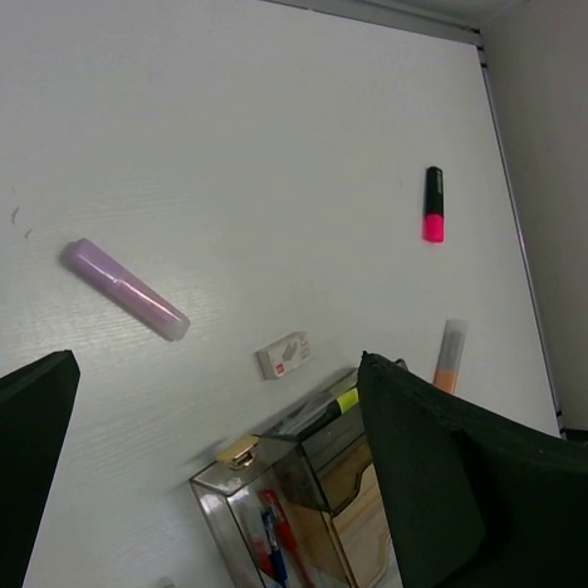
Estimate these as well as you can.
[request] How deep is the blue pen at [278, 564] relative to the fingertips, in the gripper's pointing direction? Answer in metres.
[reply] 0.024 m.
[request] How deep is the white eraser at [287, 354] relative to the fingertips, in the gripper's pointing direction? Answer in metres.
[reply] 0.188 m.
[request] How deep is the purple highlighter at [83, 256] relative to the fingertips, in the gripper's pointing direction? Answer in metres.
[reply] 0.192 m.
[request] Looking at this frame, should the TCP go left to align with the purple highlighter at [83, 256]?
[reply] Yes.
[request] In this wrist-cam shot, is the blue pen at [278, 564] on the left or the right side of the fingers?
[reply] Right.
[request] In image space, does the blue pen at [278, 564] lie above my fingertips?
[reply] No.
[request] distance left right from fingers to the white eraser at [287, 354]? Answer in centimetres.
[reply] Right by 5.9 cm.
